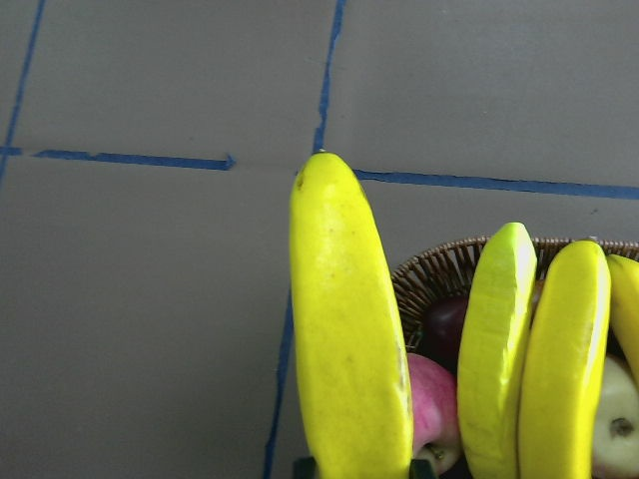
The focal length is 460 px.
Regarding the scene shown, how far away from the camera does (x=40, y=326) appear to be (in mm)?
508

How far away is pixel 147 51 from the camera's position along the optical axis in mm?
533

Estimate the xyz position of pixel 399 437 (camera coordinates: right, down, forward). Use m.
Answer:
(0.024, 0.060, 0.139)

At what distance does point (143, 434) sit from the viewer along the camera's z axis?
1.482ft

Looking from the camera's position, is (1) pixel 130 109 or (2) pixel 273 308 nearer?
(2) pixel 273 308

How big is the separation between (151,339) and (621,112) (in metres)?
0.478

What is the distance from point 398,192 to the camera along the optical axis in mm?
424

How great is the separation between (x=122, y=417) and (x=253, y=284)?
190 millimetres

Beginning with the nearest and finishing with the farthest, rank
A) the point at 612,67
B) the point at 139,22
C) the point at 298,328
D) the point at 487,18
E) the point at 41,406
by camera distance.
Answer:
the point at 298,328 → the point at 612,67 → the point at 487,18 → the point at 41,406 → the point at 139,22

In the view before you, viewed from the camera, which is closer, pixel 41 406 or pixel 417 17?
pixel 417 17

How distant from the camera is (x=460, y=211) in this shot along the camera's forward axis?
1.332 ft

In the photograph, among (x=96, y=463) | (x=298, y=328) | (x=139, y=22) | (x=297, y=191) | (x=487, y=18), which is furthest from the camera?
(x=139, y=22)

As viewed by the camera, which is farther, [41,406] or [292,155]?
[41,406]

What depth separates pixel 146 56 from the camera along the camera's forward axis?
0.532m

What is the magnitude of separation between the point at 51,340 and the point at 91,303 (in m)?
0.063

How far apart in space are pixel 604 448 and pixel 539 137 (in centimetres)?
24.7

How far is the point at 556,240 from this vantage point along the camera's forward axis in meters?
0.338

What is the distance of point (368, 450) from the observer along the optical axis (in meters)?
0.139

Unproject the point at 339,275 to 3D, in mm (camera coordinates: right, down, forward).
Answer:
(6, 12, 151)

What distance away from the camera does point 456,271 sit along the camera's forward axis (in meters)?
0.366

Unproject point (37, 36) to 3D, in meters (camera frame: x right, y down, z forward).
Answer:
(-0.362, -0.258, 0.587)

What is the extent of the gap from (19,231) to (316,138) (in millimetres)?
369

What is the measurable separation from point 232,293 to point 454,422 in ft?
0.786
